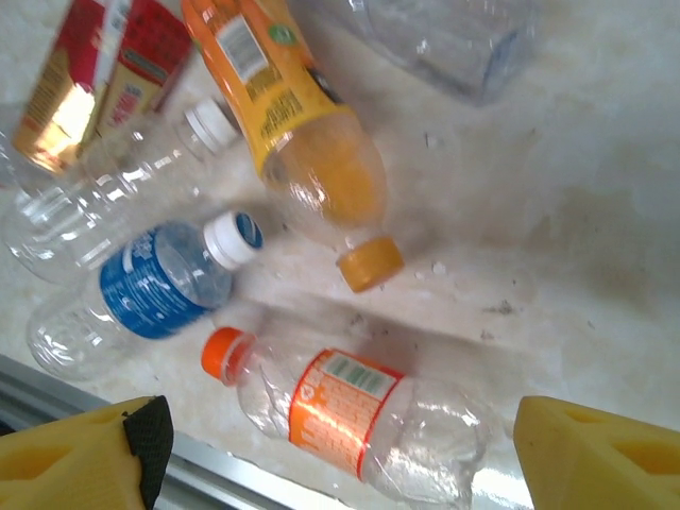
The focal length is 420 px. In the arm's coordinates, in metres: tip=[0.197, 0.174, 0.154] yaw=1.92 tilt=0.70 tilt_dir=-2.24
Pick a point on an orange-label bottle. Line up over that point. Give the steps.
Orange-label bottle: at (351, 408)
Spot straight below the gripper: (448, 356)
Offset right in the picture ≈ -0.033 m
Offset up in the picture ≈ -0.019 m
Picture right, in the arm's axes = (cos(yaw), sin(yaw)) = (cos(1.92), sin(1.92)) = (-0.342, 0.940)
Picture up, in the arm's axes = (-sin(yaw), cos(yaw)) = (-0.940, -0.342)
Move = offset right × picture right + offset up × picture up = -0.033 × (-0.342, 0.940) + (-0.019) × (-0.940, -0.342) = (0.029, -0.025) m
Target = tip + move = (0.197, 0.174) + (0.029, -0.025) = (0.226, 0.149) m
Distance to move = √(0.029² + (-0.025)²) = 0.038 m
Lined up before moving (within 0.02 m)? 0.038 ≥ 0.02, so no
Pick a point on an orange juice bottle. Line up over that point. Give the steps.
Orange juice bottle: at (309, 139)
Spot straight below the gripper: (448, 356)
Offset right in the picture ≈ -0.053 m
Offset up in the picture ≈ 0.106 m
Picture right, in the arm's axes = (cos(yaw), sin(yaw)) = (cos(1.92), sin(1.92)) = (-0.342, 0.940)
Picture up, in the arm's axes = (-sin(yaw), cos(yaw)) = (-0.940, -0.342)
Move = offset right × picture right + offset up × picture up = -0.053 × (-0.342, 0.940) + 0.106 × (-0.940, -0.342) = (-0.082, -0.086) m
Target = tip + move = (0.197, 0.174) + (-0.082, -0.086) = (0.115, 0.088) m
Distance to move = √((-0.082)² + (-0.086)²) = 0.119 m
Lined up before moving (within 0.02 m)? 0.119 ≥ 0.02, so no
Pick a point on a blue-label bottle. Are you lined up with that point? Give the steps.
Blue-label bottle: at (150, 288)
Spot straight below the gripper: (448, 356)
Offset right in the picture ≈ -0.148 m
Offset up in the picture ≈ 0.037 m
Picture right, in the arm's axes = (cos(yaw), sin(yaw)) = (cos(1.92), sin(1.92)) = (-0.342, 0.940)
Picture up, in the arm's axes = (-sin(yaw), cos(yaw)) = (-0.940, -0.342)
Move = offset right × picture right + offset up × picture up = -0.148 × (-0.342, 0.940) + 0.037 × (-0.940, -0.342) = (0.016, -0.152) m
Target = tip + move = (0.197, 0.174) + (0.016, -0.152) = (0.213, 0.022) m
Distance to move = √(0.016² + (-0.152)²) = 0.153 m
Lined up (within 0.02 m)? 0.153 ≥ 0.02, so no
